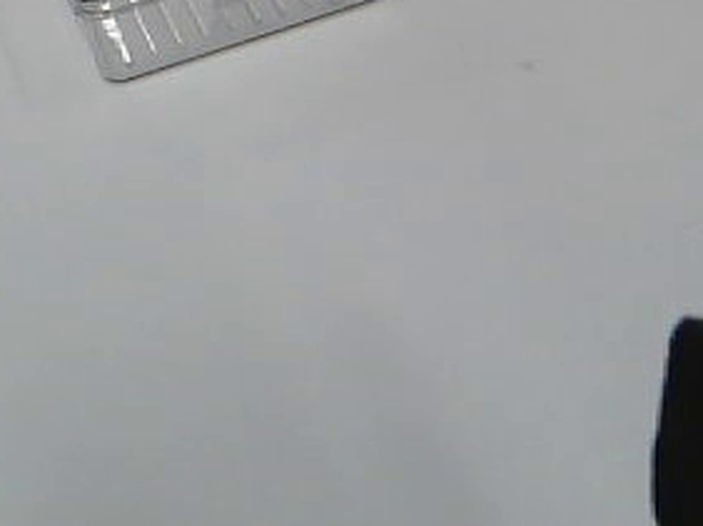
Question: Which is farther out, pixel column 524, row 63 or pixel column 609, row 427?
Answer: Pixel column 524, row 63 is deeper.

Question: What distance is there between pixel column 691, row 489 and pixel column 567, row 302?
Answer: Looks like 0.300 meters.

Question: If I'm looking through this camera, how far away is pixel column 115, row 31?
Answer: I'd say 0.444 meters.

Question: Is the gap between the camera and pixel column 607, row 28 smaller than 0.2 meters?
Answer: no

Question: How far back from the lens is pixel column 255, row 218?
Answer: 0.432 meters from the camera.

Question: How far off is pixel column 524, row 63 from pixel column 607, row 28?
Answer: It's about 0.038 meters.

